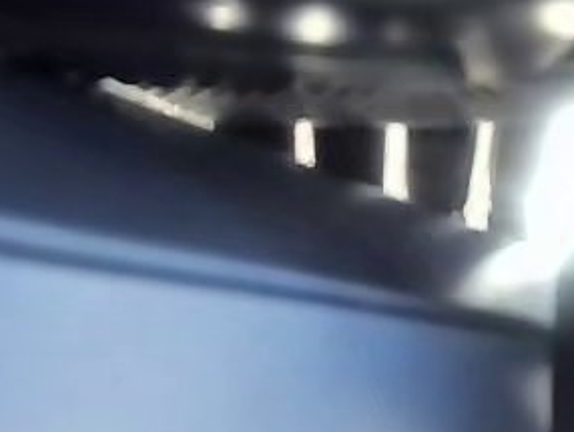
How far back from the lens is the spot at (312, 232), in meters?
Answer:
0.067 m
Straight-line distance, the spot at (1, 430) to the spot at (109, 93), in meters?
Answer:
0.036 m
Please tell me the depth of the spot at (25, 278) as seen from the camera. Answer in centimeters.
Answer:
4.8 cm
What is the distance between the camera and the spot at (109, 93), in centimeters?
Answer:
7.1 cm
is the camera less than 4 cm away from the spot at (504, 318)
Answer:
no
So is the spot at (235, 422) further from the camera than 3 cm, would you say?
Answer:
yes
